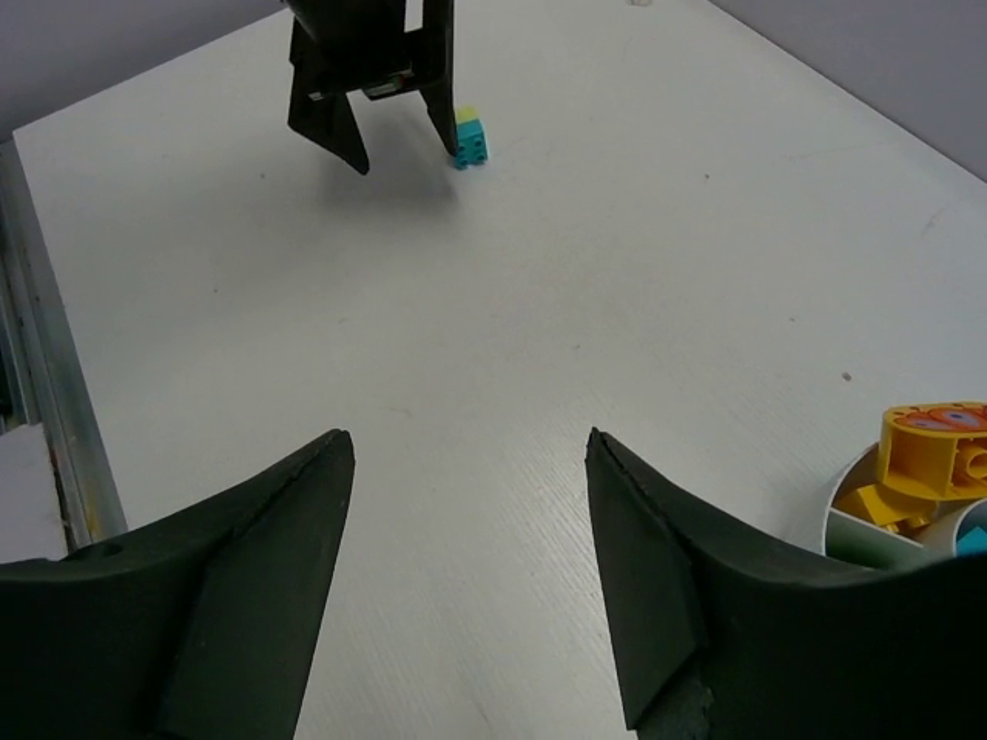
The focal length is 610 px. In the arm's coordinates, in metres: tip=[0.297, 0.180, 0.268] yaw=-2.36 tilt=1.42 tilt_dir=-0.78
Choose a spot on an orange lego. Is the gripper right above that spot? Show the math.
Orange lego: pixel (933, 443)
Going straight down, the gripper lands at: (520, 615)
Error right in the picture ≈ 0.191 m
Error up in the picture ≈ 0.050 m
Picture right, in the arm's axes = (cos(yaw), sin(yaw)) = (cos(-2.36), sin(-2.36)) = (-0.710, -0.704)
Picture up, in the arm's axes = (-sin(yaw), cos(yaw)) = (0.704, -0.710)
Move = error right × picture right + error up × picture up = 0.191 × (-0.710, -0.704) + 0.050 × (0.704, -0.710) = (-0.100, -0.170) m
New position = tip + move = (0.297, 0.180) + (-0.100, -0.170) = (0.197, 0.010) m
Length of the move = √((-0.100)² + (-0.170)²) = 0.197 m
Lined up (within 0.02 m)? 0.197 ≥ 0.02, so no
